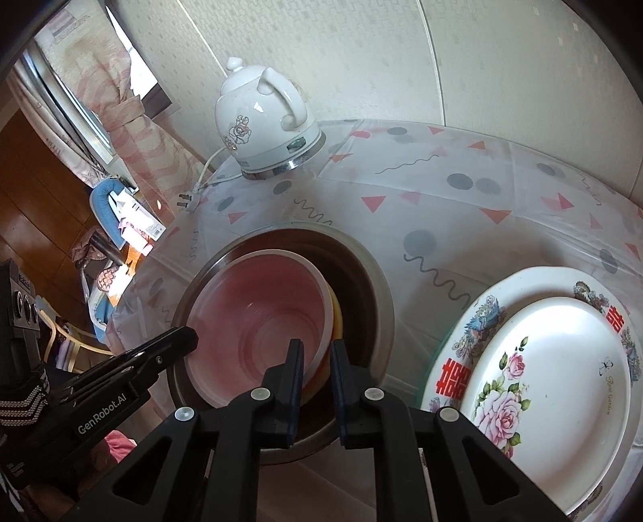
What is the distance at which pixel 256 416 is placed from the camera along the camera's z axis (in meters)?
0.070

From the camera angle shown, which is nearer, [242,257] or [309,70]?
[242,257]

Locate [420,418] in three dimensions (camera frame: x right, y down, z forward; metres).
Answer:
(0.034, 0.046, 0.068)

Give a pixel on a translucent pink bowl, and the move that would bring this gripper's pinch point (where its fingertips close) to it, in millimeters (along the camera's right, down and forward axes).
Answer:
(257, 321), offset (-47, -5, 57)

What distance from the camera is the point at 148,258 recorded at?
1.225 ft

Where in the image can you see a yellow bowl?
[338,317]

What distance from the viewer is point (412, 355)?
0.161 metres

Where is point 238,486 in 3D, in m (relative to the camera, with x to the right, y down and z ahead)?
(-0.018, 0.048, 0.040)

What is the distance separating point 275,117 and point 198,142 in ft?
1.538

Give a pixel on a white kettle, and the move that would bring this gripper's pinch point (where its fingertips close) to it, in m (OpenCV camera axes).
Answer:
(261,121), offset (-0.075, -0.251, 0.147)

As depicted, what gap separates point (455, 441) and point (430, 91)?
40.8 cm

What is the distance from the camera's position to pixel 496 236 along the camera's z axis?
17.9 cm

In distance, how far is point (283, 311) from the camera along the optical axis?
0.183m

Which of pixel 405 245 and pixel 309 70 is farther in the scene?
pixel 309 70

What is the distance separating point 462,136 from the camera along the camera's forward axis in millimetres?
266

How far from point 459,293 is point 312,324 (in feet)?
0.381

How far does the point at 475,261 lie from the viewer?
17.7 cm

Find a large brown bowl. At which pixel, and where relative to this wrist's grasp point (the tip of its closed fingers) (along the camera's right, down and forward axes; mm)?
[374, 281], offset (33, -36, 14)

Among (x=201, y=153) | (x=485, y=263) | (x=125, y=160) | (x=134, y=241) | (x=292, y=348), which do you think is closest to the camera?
(x=292, y=348)

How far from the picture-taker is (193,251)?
0.322 meters

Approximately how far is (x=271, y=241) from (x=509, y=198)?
24.7 centimetres
